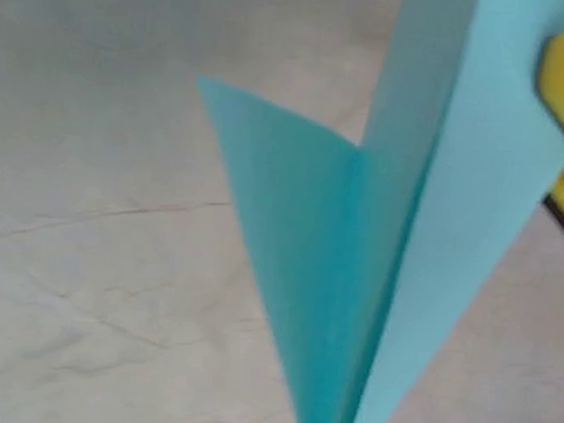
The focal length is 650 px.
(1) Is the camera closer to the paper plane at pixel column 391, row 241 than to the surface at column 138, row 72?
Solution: yes
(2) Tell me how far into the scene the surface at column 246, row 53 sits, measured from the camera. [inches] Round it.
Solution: around 10 in
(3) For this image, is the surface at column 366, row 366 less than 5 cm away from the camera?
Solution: no
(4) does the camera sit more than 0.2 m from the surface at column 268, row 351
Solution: yes
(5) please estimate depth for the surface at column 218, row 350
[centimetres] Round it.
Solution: around 26 cm
